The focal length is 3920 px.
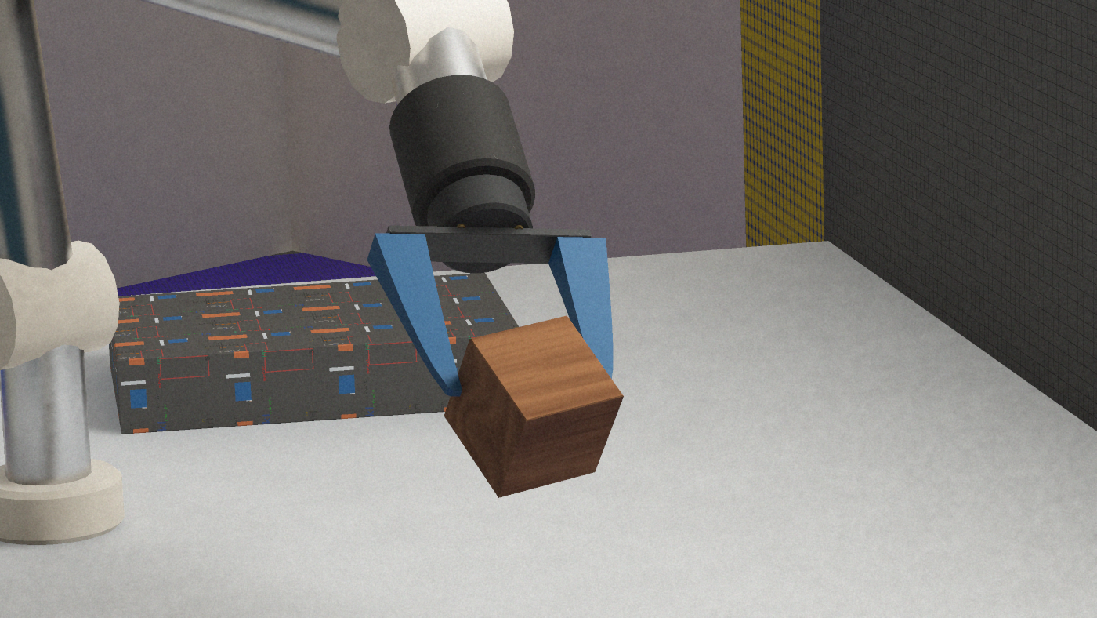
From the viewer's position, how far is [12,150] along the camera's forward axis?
97.40 inches

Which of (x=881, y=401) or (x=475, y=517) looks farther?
(x=881, y=401)

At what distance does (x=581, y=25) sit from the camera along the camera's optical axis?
22.799 ft

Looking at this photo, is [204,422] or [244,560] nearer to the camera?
[244,560]

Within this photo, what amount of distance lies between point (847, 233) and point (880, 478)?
698mm

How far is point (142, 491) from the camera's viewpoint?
261.9cm

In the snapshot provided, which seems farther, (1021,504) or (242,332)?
(242,332)

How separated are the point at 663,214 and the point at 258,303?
3.987 m

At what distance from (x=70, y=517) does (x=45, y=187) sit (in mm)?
210

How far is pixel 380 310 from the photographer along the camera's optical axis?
2.879 metres

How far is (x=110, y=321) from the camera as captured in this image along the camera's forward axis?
8.228 ft

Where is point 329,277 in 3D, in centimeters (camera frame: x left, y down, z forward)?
(41.5, -6.0, 742.8)

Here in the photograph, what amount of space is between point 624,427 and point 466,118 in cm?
56.0

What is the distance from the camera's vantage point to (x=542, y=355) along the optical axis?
2108mm

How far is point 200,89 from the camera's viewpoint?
7467mm

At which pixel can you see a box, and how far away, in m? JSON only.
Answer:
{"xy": [284, 354], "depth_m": 2.773}

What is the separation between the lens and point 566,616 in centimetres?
231.6

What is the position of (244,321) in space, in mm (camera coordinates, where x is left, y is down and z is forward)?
(222, 9, 2861)
